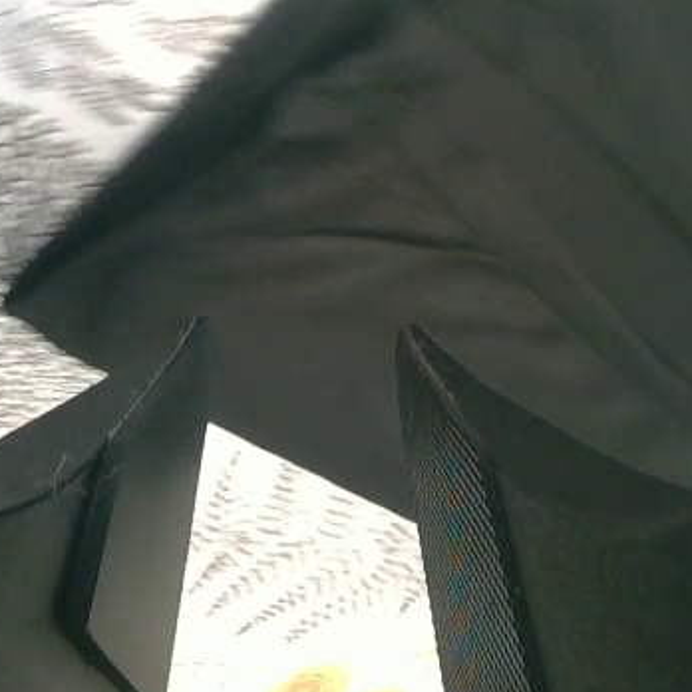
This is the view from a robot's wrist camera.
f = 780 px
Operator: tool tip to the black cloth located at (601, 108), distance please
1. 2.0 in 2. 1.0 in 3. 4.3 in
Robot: 3. 4.3 in
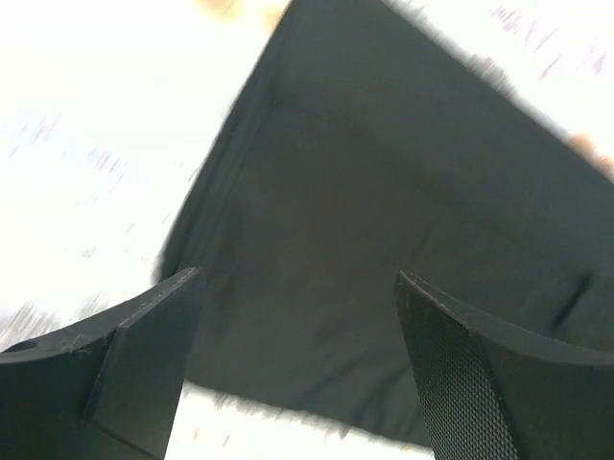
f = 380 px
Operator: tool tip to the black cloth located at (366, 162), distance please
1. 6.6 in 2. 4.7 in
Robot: 1. 6.6 in
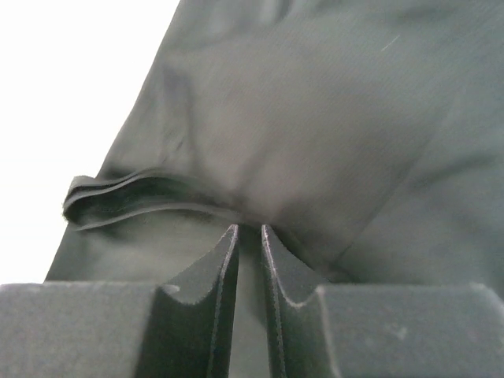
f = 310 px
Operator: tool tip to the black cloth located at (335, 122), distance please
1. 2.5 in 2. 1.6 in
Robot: 1. 2.5 in
